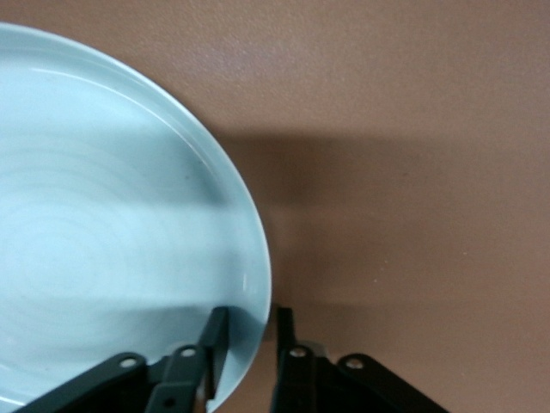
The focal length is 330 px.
In the depth comparison of pixel x=54, y=312 and pixel x=33, y=77, the closer one is pixel x=33, y=77.
The distance from the camera to pixel x=283, y=184 is 14 centimeters.
The distance from the camera to pixel x=175, y=132 comes out to 13 centimeters.
Along the depth axis, pixel x=511, y=374 lies beyond pixel x=42, y=224 by 4 centimeters.
The estimated depth of pixel x=154, y=137 from the camera is 13 centimeters.
